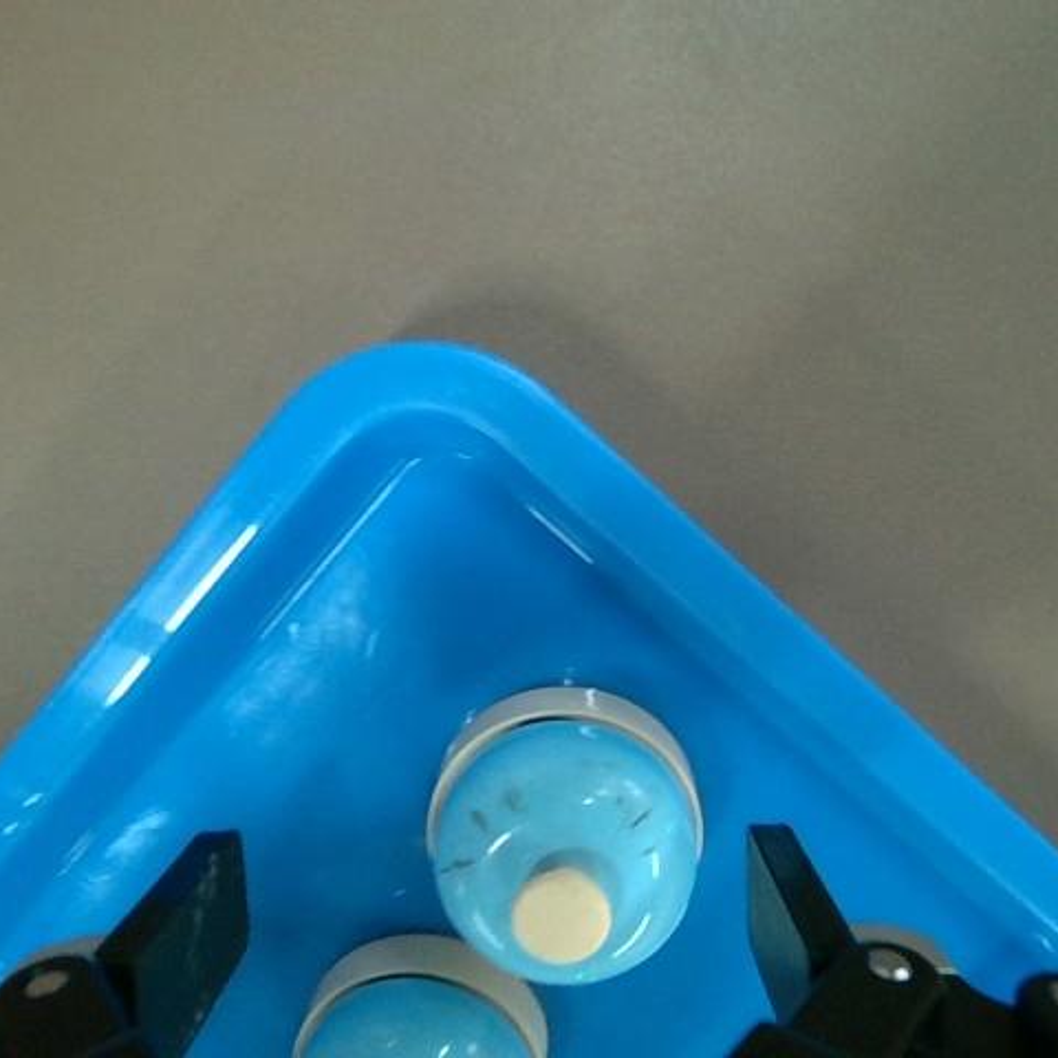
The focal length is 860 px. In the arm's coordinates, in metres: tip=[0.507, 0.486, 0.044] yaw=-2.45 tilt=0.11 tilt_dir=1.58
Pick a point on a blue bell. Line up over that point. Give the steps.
Blue bell: pixel (567, 827)
Going straight down, the gripper lands at: (499, 826)
Offset right in the picture ≈ 0.013 m
Offset up in the picture ≈ 0.001 m
Picture right, in the arm's axes = (cos(yaw), sin(yaw)) = (cos(-2.45), sin(-2.45)) = (-0.770, -0.638)
Picture up, in the arm's axes = (-sin(yaw), cos(yaw)) = (0.638, -0.770)
Move = offset right × picture right + offset up × picture up = 0.013 × (-0.770, -0.638) + 0.001 × (0.638, -0.770) = (-0.009, -0.009) m
Goal = tip + move = (0.507, 0.486) + (-0.009, -0.009) = (0.498, 0.477) m
Distance to move = √((-0.009)² + (-0.009)²) = 0.013 m
Already lined up (within 0.02 m)? 0.013 < 0.02, so yes
